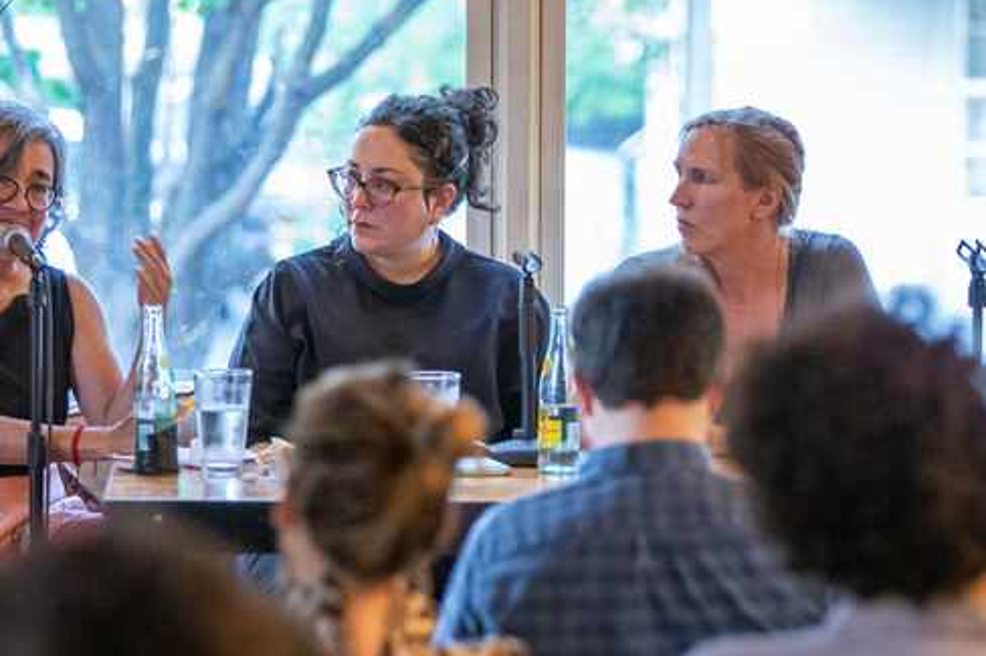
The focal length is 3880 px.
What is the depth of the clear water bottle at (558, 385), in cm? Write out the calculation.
Opposite edges: (559, 310), (559, 480)
True size: about 26.5 cm
Apparent size = 480 - 310 = 170 px
Depth = focal length * true size / apparent size = 3880 * 26.5 / 170 = 604.8 cm
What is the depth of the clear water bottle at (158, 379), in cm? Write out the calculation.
Opposite edges: (156, 304), (155, 475)
True size: about 26.1 cm
Apparent size = sqrt((156 - 155)^2 + (475 - 304)^2) = 171 px
Depth = focal length * true size / apparent size = 3880 * 26.1 / 171 = 592.2 cm
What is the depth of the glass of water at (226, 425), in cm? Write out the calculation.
Opposite edges: (222, 368), (225, 470)
True size: about 15.6 cm
Apparent size = sqrt((225 - 222)^2 + (470 - 368)^2) = 102 px
Depth = focal length * true size / apparent size = 3880 * 15.6 / 102 = 593.4 cm
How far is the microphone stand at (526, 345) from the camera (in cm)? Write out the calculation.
Opposite edges: (529, 251), (514, 464)
True size: about 36.3 cm
Apparent size = sqrt((529 - 514)^2 + (464 - 251)^2) = 214 px
Depth = focal length * true size / apparent size = 3880 * 36.3 / 214 = 658.1 cm
